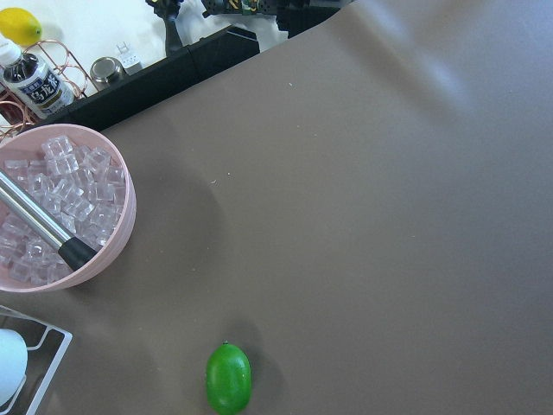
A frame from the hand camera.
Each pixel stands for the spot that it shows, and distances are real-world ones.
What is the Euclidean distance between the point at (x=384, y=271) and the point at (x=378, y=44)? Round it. 14 inches
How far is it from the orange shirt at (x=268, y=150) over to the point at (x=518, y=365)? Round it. The camera can't see the orange shirt from here.
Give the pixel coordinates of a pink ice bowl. (x=51, y=207)
